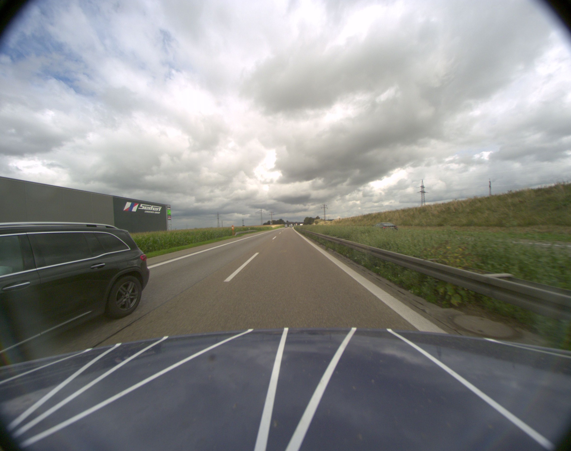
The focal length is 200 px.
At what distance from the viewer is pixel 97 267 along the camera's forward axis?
129 inches

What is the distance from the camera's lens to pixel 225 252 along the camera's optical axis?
43.0ft

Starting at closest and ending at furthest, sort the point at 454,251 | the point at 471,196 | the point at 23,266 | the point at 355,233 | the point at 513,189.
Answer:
the point at 23,266 < the point at 454,251 < the point at 355,233 < the point at 513,189 < the point at 471,196

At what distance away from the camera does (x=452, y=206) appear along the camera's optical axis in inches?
1284

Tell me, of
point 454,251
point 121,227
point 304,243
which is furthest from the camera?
point 121,227

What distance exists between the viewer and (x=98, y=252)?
3.35m

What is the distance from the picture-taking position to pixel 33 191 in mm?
45087

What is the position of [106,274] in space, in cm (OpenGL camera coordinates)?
(-298, -77, -332)

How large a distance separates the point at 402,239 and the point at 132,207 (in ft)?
300

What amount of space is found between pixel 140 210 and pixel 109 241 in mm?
92385

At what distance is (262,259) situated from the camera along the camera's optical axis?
9794mm

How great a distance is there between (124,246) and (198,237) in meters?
26.7

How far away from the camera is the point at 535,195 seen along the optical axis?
21917 millimetres

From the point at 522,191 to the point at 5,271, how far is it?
127 ft

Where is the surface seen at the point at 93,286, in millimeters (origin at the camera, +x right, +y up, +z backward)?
(-2882, -876, -3000)

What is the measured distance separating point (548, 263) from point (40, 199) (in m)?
75.5

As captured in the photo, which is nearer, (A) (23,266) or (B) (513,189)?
(A) (23,266)

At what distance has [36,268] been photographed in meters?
2.69

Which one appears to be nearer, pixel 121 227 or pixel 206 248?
pixel 206 248

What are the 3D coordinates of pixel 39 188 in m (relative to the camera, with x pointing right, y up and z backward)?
(-57.17, 9.15, -46.42)

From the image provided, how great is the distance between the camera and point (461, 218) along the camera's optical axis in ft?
91.3

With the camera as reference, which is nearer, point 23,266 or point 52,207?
point 23,266

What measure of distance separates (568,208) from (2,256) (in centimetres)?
3195
